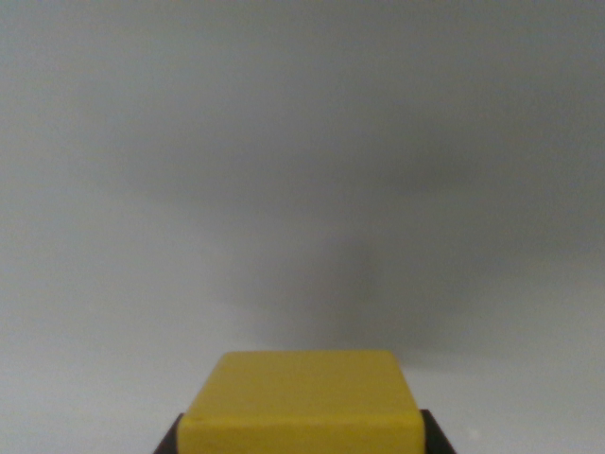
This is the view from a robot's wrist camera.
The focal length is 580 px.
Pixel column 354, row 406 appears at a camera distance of 10.6 centimeters.
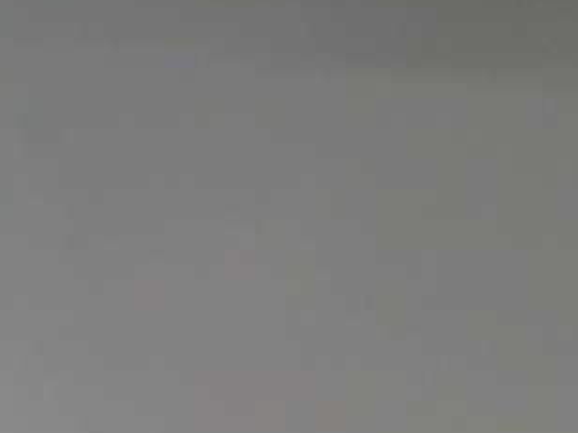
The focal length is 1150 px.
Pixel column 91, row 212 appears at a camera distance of 34.5 centimeters.
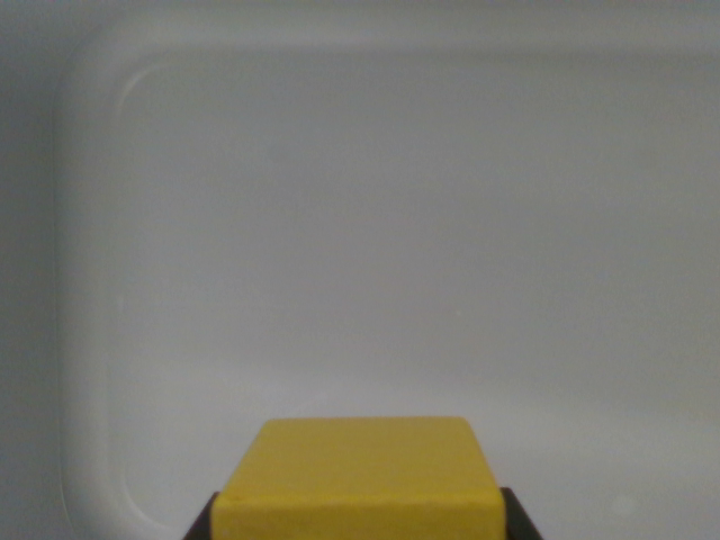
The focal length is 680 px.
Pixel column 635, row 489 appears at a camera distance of 47.7 centimeters.
